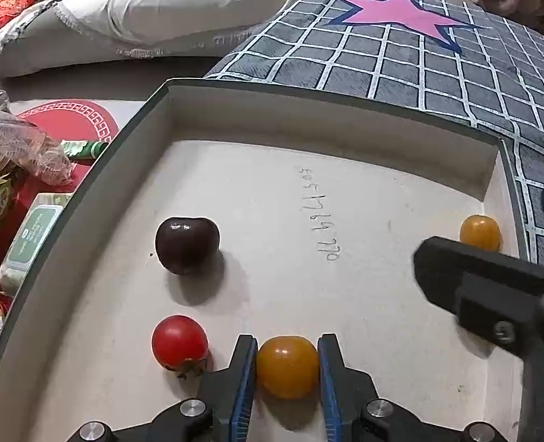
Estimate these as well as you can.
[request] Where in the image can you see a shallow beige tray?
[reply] (393, 111)
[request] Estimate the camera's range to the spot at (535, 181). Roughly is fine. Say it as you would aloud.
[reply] one hundred seventy-six millimetres
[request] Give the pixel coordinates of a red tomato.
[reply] (179, 341)
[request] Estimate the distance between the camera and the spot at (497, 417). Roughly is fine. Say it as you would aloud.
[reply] ninety-one millimetres
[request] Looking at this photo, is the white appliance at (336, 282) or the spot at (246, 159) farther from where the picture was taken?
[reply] not in this picture
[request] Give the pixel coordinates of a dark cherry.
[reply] (186, 244)
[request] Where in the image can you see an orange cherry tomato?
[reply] (287, 365)
